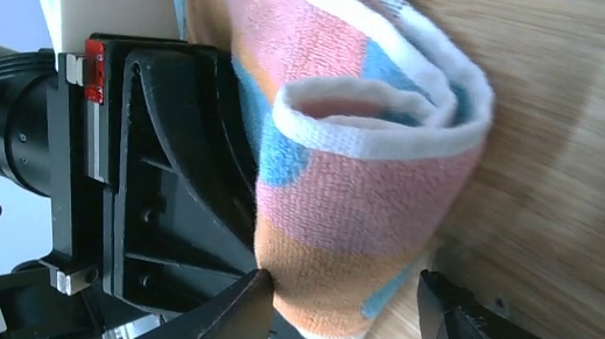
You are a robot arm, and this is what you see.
(1) Is the cloth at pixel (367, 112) at a distance of less than 8 cm from the tips of the gripper fingers?
(A) Yes (B) No
Solution: A
